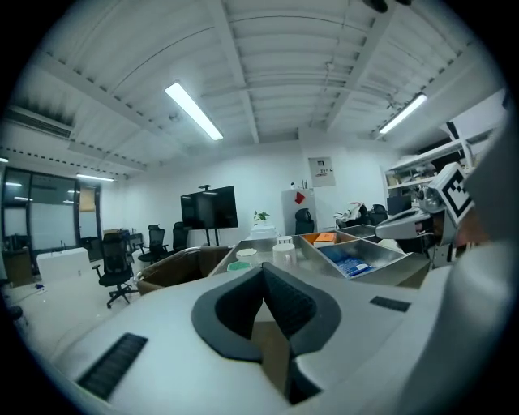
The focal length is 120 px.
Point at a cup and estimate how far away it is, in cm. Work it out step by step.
Position in the image: (284, 253)
Edges: (272, 254), (295, 254)
Size in pixels = 295 - 272 = 23 px
Physical size: about 8.1 cm
Distance from the camera = focal length * physical size / size in pixels = 120 * 8.1 / 23 = 42.3 cm
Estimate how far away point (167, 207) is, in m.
2.724
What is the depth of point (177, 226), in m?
2.526
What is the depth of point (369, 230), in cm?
55.2
